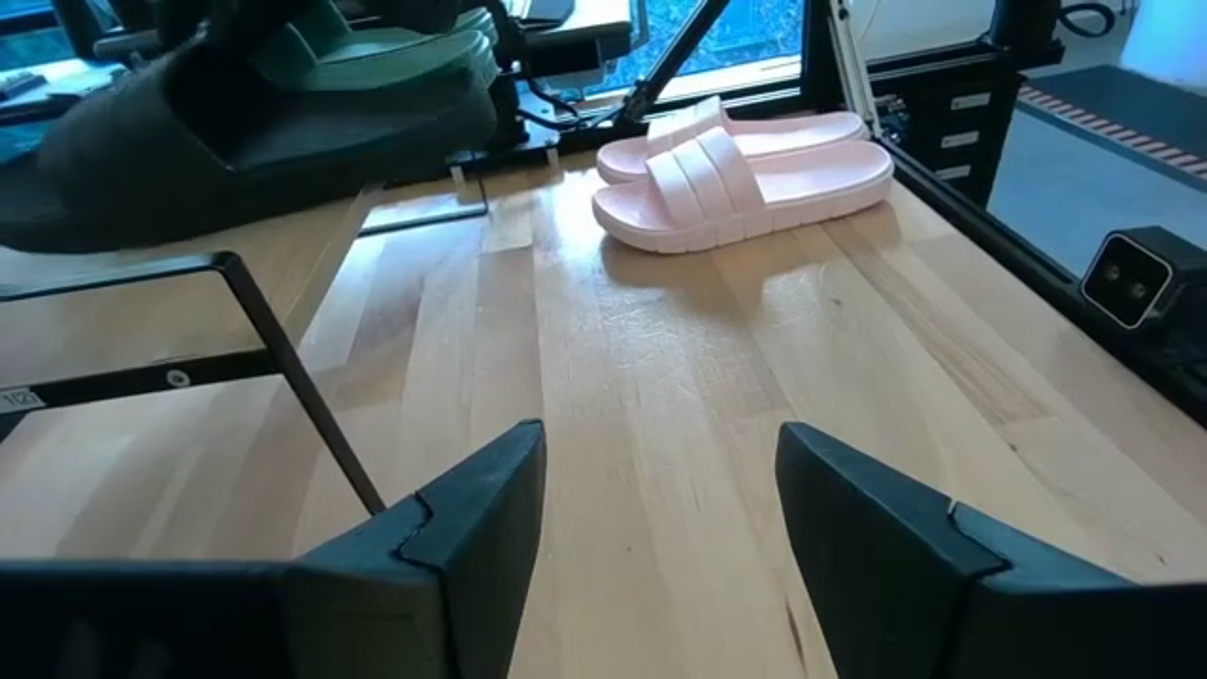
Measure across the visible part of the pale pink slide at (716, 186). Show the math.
Actual size ≈ 25.4 cm
Edges: (597, 216), (879, 147)
Apparent size = √((879 - 597)² + (216 - 147)²) = 290 px
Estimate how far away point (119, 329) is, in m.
0.195
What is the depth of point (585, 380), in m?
0.399
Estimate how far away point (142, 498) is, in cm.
37.0
